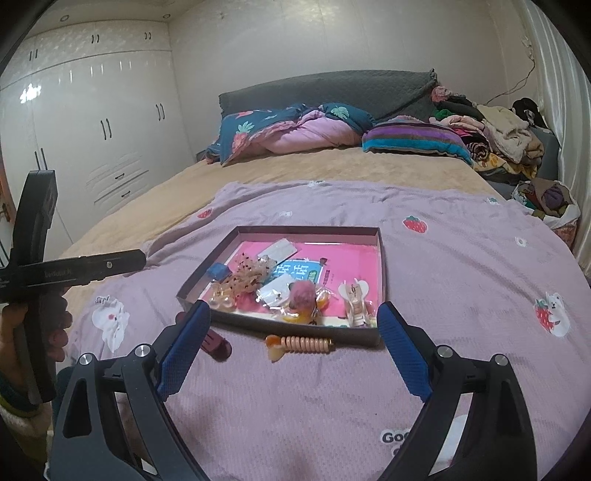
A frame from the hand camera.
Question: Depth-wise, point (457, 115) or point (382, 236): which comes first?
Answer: Of the two, point (457, 115) and point (382, 236), the one nearest the camera is point (382, 236).

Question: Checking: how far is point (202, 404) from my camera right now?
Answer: Point (202, 404) has a depth from the camera of 0.202 meters.

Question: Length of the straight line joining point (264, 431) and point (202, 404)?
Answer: Point (264, 431) and point (202, 404) sit about 0.083 meters from each other.

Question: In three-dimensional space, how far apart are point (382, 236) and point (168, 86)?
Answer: The distance from point (382, 236) to point (168, 86) is 3.075 meters.

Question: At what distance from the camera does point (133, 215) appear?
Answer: The distance between the lens and point (133, 215) is 0.884 meters.

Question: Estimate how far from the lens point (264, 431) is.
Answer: The range from the camera to point (264, 431) is 0.173 meters.

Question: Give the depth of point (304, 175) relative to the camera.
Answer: The camera depth at point (304, 175) is 0.879 meters.

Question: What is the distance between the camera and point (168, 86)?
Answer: Looking through the camera, point (168, 86) is about 2.027 meters away.

